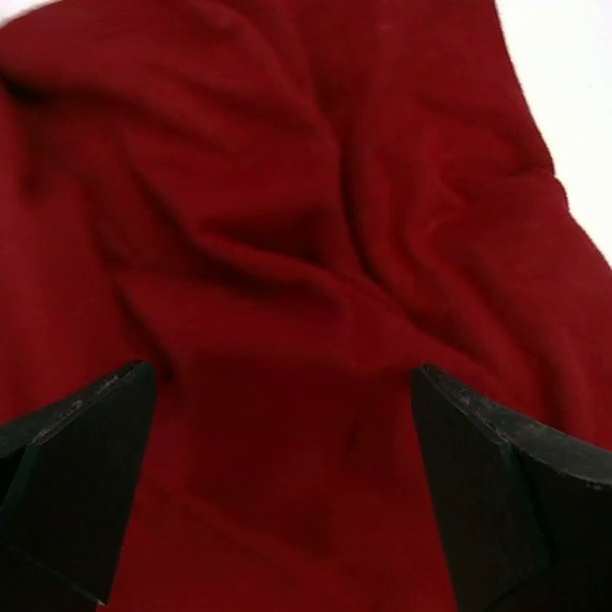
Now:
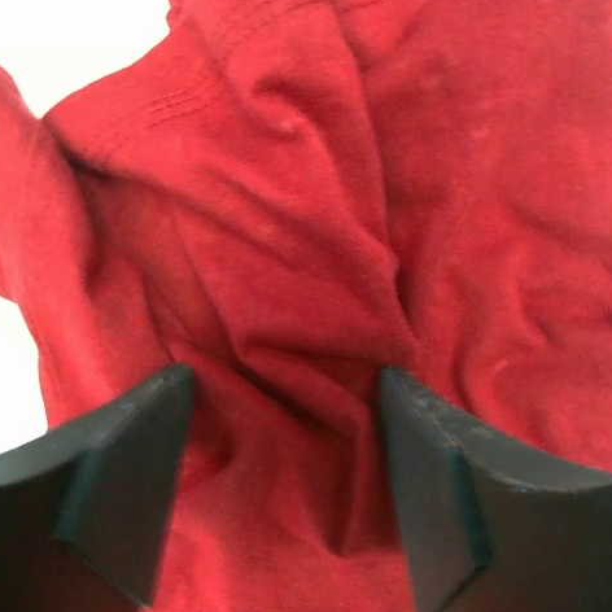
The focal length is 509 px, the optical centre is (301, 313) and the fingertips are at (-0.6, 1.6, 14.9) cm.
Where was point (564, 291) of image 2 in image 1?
[470, 158]
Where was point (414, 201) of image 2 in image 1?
[339, 93]
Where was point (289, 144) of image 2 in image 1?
[228, 41]
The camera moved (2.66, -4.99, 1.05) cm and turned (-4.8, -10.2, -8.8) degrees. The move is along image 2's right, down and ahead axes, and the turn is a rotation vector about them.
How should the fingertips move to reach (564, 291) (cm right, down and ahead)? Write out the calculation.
Match in image 1: (470, 158)
Lens distortion: small
Corrected for the turn = (470, 158) rotated by (4.8, 10.2, 8.8) degrees = (614, 133)
Shift in y = 133 - 291 = -158 px
Pixels from centre = 133 - 313 = -180 px
Depth = (focal length * move down - pixels from centre * move ahead) / shift = (509 * (-4.99) - (-180) * 1.05) / (-158) = (-2539.91 - (-189)) / (-158) = -2350.91 / (-158) = 14.9 cm
Right of the camera = (x - centre x) * depth / focal length = (564 - 301) * 14.9 / 509 = 7.7 cm
Down from the camera = (y - centre y) * depth / focal length = (291 - 313) * 14.9 / 509 = -0.6 cm
From the fingertips = (right, down, depth) - fingertips = (7.7, -0.6, 14.9) - (-0.6, 1.6, 14.9) = (8.3, -2.2, 0.0) cm
Would the fingertips close on that exact spot? no
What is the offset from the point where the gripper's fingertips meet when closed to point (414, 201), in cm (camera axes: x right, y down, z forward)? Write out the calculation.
Match in image 1: (339, 93)
Lens distortion: small
Corrected for the turn = (339, 93) rotated by (4.8, 10.2, 8.8) degrees = (476, 48)
Shift in y = 48 - 201 = -153 px
Pixels from centre = 48 - 313 = -265 px
Depth = (focal length * move down - pixels from centre * move ahead) / shift = (509 * (-4.99) - (-265) * 1.05) / (-153) = (-2539.91 - (-278.25)) / (-153) = -2261.66 / (-153) = 14.8 cm
Right of the camera = (x - centre x) * depth / focal length = (414 - 301) * 14.8 / 509 = 3.3 cm
Down from the camera = (y - centre y) * depth / focal length = (201 - 313) * 14.8 / 509 = -3.3 cm
From the fingertips = (right, down, depth) - fingertips = (3.3, -3.3, 14.8) - (-0.6, 1.6, 14.9) = (3.9, -4.9, -0.1) cm
Would the fingertips close on that exact spot? no
